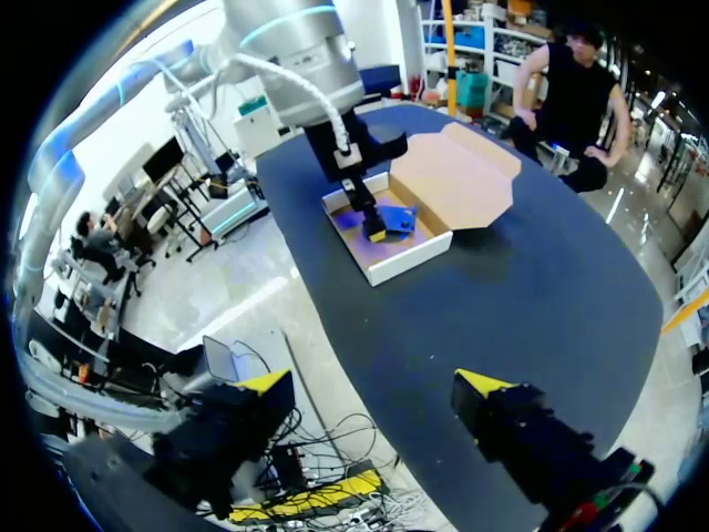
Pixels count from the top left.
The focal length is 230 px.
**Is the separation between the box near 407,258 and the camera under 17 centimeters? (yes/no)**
no

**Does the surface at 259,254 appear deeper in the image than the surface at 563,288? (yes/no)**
yes

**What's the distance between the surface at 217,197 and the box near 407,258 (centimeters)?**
175.9 centimeters

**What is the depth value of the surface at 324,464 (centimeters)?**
72.9 centimeters

